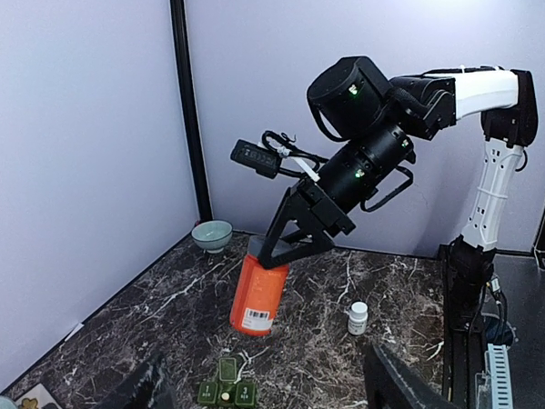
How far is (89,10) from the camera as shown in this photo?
518 millimetres

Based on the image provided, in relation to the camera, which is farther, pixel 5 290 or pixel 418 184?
pixel 418 184

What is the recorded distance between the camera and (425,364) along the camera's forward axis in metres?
0.437

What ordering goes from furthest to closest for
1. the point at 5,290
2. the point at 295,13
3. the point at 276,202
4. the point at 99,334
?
the point at 276,202, the point at 295,13, the point at 99,334, the point at 5,290

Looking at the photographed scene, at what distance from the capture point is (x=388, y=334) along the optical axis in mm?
517

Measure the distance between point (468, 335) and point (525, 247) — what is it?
0.399 meters

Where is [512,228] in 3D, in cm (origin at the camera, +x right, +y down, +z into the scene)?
(63.4, 6.5, 65.5)

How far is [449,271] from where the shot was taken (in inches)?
25.19

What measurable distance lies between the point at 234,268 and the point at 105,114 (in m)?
0.482

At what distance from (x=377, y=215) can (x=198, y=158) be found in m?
0.554

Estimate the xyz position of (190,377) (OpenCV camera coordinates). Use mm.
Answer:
(-137, 294, 462)

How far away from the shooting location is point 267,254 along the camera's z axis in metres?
0.324

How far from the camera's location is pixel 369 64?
0.888 ft

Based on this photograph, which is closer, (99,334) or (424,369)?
(424,369)

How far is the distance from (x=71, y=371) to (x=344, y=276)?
2.011 feet

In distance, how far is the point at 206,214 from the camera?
3.341 ft

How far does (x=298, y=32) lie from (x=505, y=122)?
0.510 m

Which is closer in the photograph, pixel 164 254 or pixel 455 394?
pixel 455 394

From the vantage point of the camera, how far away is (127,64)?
65.8 cm

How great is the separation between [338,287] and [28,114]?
0.731 metres

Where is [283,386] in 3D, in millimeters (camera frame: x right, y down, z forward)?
(19, 291, 440)

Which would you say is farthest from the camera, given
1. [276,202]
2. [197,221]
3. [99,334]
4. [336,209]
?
[197,221]

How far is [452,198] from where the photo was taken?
27.43 inches
